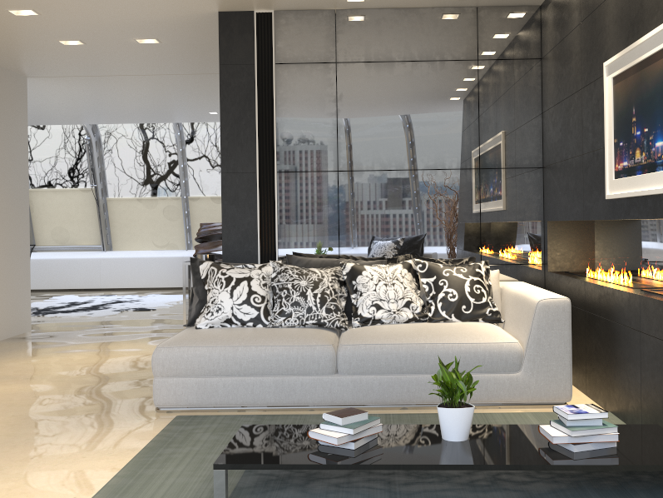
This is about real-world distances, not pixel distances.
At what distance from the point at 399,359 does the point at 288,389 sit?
72 centimetres

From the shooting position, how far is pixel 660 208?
3.58 meters

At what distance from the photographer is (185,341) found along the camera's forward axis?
4.72 metres

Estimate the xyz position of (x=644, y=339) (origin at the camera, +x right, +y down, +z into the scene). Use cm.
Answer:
(164, 47, 383)

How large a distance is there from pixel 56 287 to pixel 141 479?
11.2 metres

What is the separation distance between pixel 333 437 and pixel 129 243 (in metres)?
11.7

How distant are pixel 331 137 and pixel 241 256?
1.20 meters

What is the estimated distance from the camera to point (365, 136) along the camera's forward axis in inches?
234

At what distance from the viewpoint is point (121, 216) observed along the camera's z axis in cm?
1405

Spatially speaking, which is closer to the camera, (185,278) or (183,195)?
(185,278)

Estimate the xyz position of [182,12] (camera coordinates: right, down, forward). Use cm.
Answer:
(-121, -192, 596)

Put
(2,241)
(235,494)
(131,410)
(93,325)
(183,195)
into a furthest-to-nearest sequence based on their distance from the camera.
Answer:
(183,195), (93,325), (2,241), (131,410), (235,494)

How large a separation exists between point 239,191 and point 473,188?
1.89 metres

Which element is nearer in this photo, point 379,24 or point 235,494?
point 235,494

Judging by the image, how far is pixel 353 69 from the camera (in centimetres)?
592

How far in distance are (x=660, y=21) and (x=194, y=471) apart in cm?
310

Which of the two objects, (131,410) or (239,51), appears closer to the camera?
(131,410)

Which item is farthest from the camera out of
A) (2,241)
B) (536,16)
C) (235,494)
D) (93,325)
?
(93,325)

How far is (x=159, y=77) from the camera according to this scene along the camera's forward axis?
337 inches

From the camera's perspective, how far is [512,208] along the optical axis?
590 cm

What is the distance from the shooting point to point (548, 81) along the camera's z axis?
5650 mm

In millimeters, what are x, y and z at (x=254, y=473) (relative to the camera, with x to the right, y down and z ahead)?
(-354, 1038, 3466)

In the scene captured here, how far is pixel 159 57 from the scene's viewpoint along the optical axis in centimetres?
754
